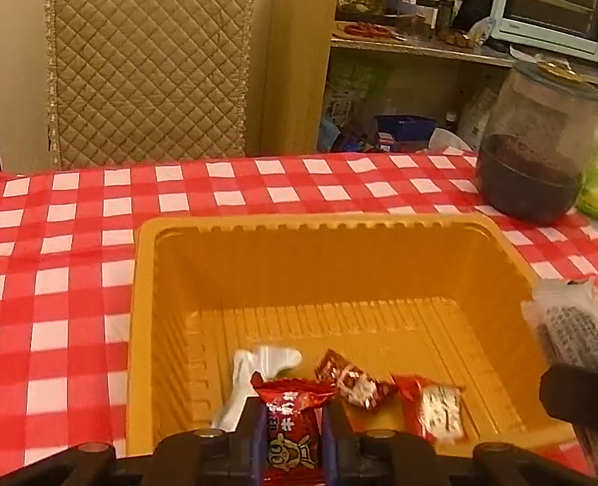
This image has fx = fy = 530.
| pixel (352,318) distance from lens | 38.7 cm |
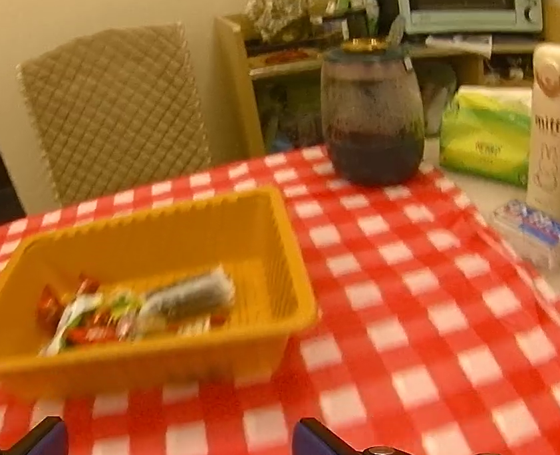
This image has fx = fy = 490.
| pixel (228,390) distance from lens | 34.5 cm |
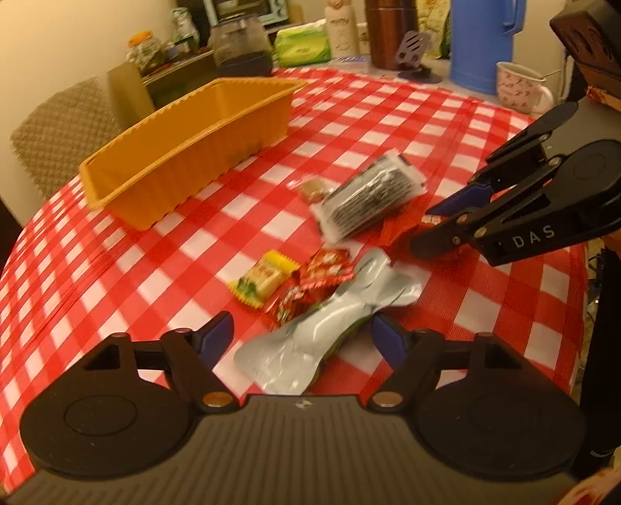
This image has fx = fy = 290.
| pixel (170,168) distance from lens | 24.4 cm |
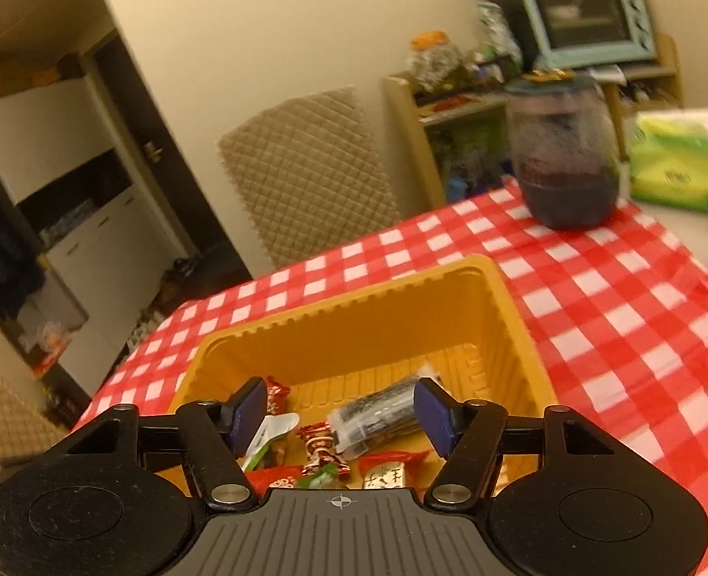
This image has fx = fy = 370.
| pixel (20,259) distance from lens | 150.4 cm |
